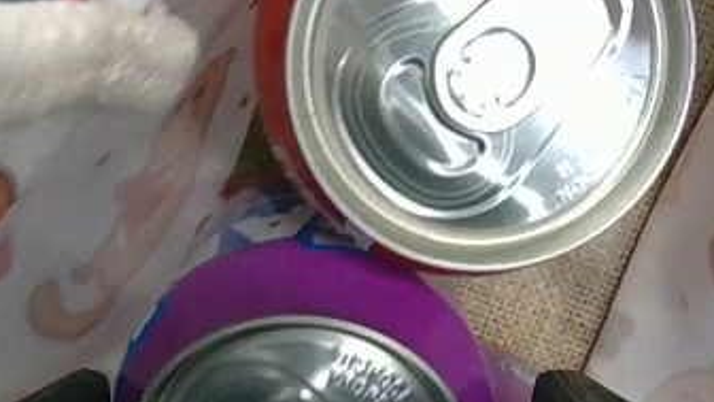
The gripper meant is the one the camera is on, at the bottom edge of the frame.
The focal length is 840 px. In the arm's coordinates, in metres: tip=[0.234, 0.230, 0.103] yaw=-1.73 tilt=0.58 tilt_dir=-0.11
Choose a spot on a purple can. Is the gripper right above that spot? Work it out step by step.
Purple can: at (307, 392)
Where the gripper would land: (321, 387)
Offset right in the image ~ -0.002 m
Offset up in the image ~ 0.010 m
Image right, in the arm's axes = (cos(yaw), sin(yaw)) = (cos(-1.73), sin(-1.73)) = (-0.159, -0.987)
Image up, in the arm's axes = (-sin(yaw), cos(yaw)) = (0.987, -0.159)
Move = offset right * image right + offset up * image up = -0.002 * (-0.159, -0.987) + 0.010 * (0.987, -0.159) = (0.010, 0.000) m
Goal = tip + move = (0.234, 0.230) + (0.010, 0.000) = (0.244, 0.230) m
Distance to move = sqrt(0.010**2 + 0.000**2) = 0.010 m
Lined up (within 0.02 m)? 0.010 < 0.02, so yes
